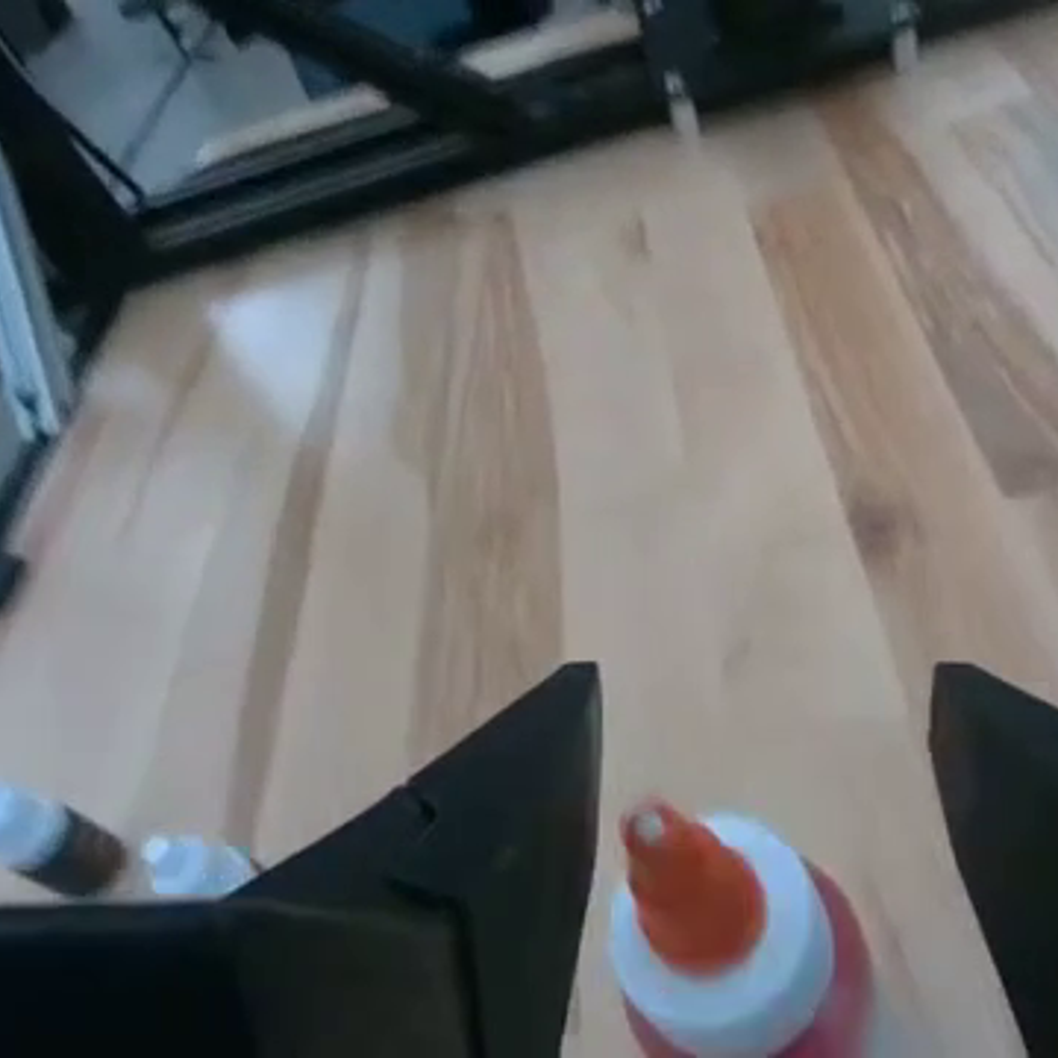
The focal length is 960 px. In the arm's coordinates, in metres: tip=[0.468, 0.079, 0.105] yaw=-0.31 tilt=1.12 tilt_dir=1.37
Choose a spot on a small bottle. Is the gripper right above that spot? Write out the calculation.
Small bottle: pixel (30, 833)
Going straight down, the gripper lands at: (857, 1011)
Gap right in the image ≈ -0.199 m
Gap up in the image ≈ 0.048 m
Image right, in the arm's axes = (cos(yaw), sin(yaw)) = (cos(-0.31), sin(-0.31)) = (0.952, -0.305)
Image up, in the arm's axes = (-sin(yaw), cos(yaw)) = (0.305, 0.952)
Move = gap right * image right + gap up * image up = -0.199 * (0.952, -0.305) + 0.048 * (0.305, 0.952) = (-0.175, 0.106) m
Goal = tip + move = (0.468, 0.079) + (-0.175, 0.106) = (0.293, 0.185) m
Distance to move = sqrt((-0.175)^2 + 0.106^2) = 0.205 m
Lined up (within 0.02 m)? 0.205 >= 0.02, so no
